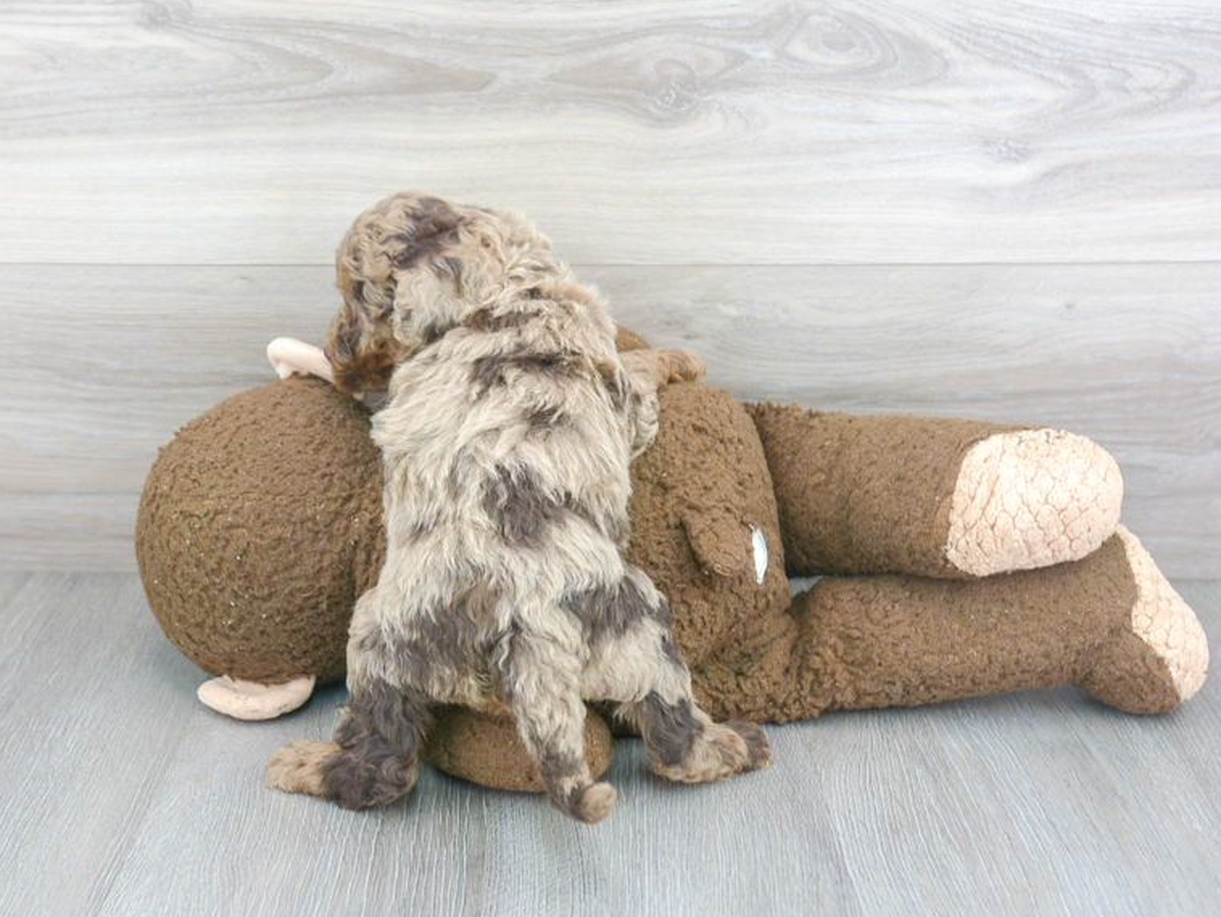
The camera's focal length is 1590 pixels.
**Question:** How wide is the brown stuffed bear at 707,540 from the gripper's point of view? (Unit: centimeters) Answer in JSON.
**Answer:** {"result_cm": 16.9}

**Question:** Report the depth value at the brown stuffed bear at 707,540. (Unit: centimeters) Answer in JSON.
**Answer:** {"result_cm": 81.7}

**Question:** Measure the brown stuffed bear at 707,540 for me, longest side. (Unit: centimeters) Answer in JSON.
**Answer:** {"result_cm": 57.0}

